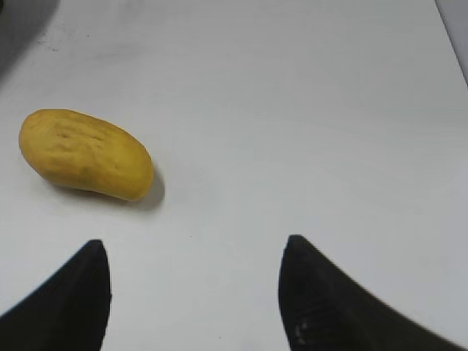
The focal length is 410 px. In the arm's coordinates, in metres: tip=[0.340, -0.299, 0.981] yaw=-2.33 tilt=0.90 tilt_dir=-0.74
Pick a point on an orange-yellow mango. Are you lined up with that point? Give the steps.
Orange-yellow mango: at (86, 154)
Spot straight below the gripper: (198, 345)
Error right in the image ≈ -0.081 m
Error up in the image ≈ 0.129 m
Image right, in the arm's axes = (cos(yaw), sin(yaw)) = (cos(-2.33), sin(-2.33)) = (-0.688, -0.725)
Image up, in the arm's axes = (-sin(yaw), cos(yaw)) = (0.725, -0.688)
Move = error right × image right + error up × image up = -0.081 × (-0.688, -0.725) + 0.129 × (0.725, -0.688) = (0.149, -0.030) m
Goal = tip + move = (0.340, -0.299) + (0.149, -0.030) = (0.489, -0.329) m
Length of the move = √(0.149² + (-0.030)²) = 0.152 m
Lined up (within 0.02 m)? 0.152 ≥ 0.02, so no
